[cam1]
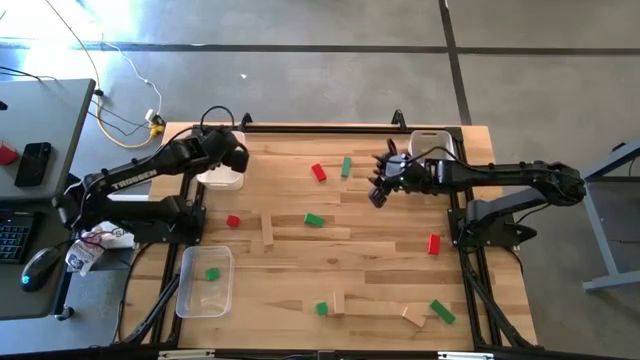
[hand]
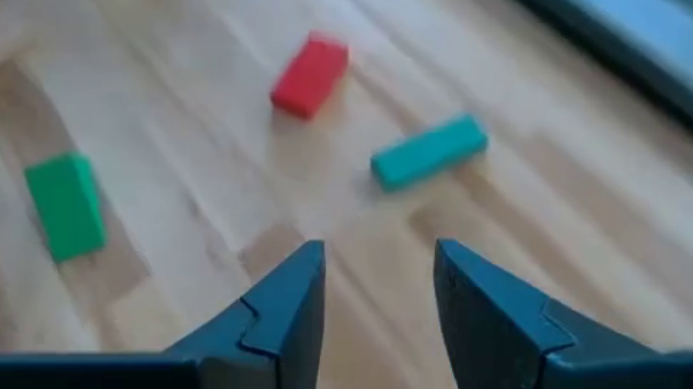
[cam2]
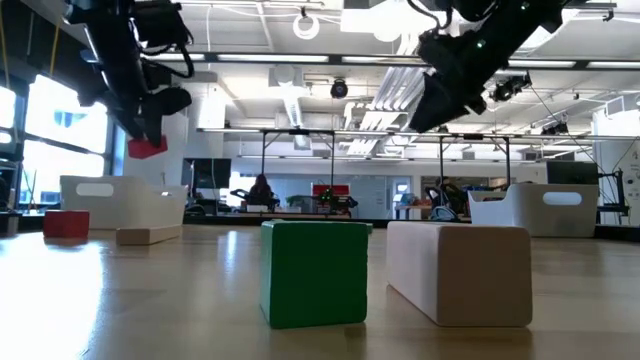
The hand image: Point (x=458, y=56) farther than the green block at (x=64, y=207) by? About 0.064 meters
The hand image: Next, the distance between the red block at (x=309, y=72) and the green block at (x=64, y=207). About 0.174 meters
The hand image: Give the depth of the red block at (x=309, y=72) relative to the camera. About 0.316 meters
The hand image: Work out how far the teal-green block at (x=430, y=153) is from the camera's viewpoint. About 0.290 meters
